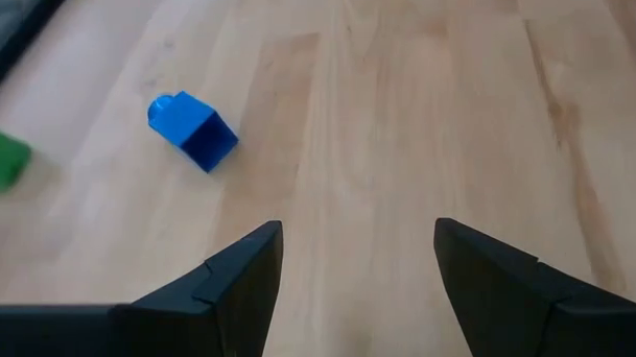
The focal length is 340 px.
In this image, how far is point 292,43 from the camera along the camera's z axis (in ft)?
0.88

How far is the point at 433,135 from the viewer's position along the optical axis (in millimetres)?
192

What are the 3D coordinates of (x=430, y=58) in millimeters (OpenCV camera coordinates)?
(75, -79, 222)

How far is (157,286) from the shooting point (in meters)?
0.19

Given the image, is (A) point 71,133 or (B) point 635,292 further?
(A) point 71,133

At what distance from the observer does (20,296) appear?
214 mm

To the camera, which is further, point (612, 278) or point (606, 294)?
point (612, 278)

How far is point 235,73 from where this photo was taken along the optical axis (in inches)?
10.60

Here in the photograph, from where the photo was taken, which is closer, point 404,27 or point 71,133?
point 404,27

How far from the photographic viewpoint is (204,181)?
22.1 centimetres

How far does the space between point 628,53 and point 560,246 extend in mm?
127

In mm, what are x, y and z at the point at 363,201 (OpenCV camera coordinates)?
(25, 13, 183)

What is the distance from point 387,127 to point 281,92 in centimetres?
8.5

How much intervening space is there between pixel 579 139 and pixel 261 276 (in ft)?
0.57

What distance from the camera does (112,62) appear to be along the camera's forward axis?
32.9 cm

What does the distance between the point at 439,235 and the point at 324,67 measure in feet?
0.58

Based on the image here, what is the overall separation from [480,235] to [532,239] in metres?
0.08

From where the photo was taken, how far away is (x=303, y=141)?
0.708ft

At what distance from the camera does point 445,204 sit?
170 millimetres

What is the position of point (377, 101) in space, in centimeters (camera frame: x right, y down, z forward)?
(3.8, -4.9, 21.6)

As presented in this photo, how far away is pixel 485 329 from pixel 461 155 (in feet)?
0.40

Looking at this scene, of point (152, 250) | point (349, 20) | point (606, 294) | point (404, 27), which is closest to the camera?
point (606, 294)

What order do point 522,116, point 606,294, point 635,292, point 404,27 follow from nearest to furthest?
point 606,294, point 635,292, point 522,116, point 404,27
